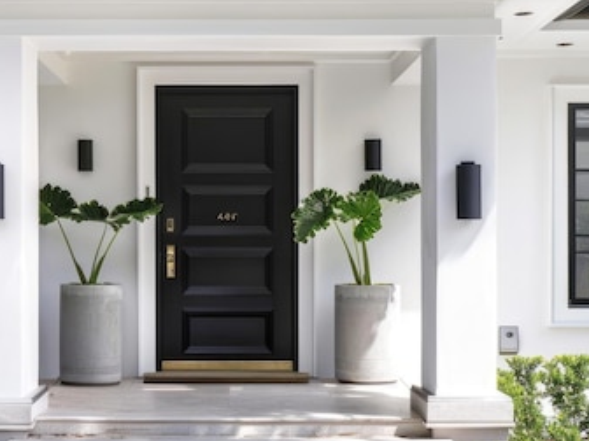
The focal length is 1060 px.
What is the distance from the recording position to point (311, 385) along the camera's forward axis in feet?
28.2

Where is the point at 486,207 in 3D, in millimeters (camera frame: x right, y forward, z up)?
(1249, 7024, 86)

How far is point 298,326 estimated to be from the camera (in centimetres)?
912

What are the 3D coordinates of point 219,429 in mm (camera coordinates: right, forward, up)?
(-493, 7019, -1384)

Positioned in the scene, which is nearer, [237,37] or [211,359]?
[237,37]

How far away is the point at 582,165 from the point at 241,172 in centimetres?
294

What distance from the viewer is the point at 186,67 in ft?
29.6

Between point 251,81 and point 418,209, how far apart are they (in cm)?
179

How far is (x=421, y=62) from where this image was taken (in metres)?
7.52

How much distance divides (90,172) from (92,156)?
5.4 inches

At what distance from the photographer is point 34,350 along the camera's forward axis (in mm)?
7089

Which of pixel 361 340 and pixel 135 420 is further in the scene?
pixel 361 340

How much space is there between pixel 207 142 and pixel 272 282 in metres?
1.33

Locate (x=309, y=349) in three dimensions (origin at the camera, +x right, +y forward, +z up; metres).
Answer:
(0.13, 9.11, -1.10)

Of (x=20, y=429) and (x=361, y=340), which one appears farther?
(x=361, y=340)

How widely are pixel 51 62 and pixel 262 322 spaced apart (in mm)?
2829

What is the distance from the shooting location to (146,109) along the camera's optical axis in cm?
901

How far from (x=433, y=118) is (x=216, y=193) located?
2616mm

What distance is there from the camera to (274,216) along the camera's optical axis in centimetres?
912

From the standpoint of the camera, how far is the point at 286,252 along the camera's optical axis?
30.0 ft

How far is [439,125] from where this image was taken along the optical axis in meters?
7.03
